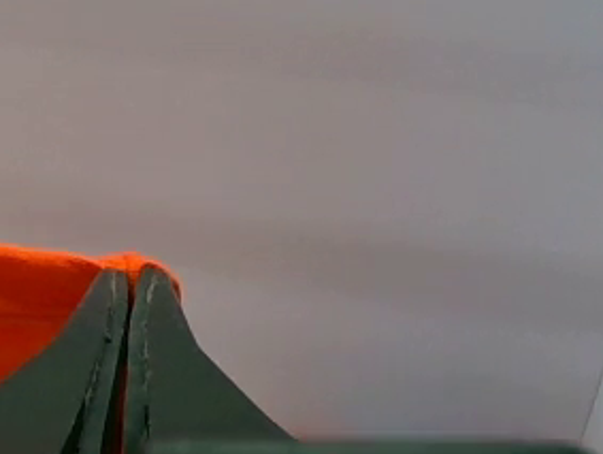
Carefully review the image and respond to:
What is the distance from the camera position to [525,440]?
0.856m

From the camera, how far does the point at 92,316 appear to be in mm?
114

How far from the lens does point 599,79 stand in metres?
0.721

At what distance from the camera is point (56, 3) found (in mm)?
705

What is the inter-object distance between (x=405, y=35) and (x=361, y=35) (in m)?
0.037

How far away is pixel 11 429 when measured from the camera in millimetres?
76

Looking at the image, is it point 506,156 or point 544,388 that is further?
point 544,388

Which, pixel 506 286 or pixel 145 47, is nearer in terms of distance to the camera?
pixel 145 47

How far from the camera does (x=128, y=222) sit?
783 millimetres

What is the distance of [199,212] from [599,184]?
34.9 cm

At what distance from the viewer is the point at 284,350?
2.723ft

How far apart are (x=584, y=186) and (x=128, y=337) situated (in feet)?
2.304

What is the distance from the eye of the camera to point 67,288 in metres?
0.151

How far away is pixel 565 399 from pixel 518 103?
294 millimetres

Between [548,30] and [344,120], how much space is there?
17.8cm

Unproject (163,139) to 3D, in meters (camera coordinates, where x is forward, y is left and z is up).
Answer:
(0.751, 0.127, 0.080)

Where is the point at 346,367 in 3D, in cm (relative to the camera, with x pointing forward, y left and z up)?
(83.4, -4.0, -13.6)

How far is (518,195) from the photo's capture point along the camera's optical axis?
76.1cm

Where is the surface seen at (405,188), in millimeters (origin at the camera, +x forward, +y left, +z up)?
(762, -89, 35)

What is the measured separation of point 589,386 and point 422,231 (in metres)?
0.220
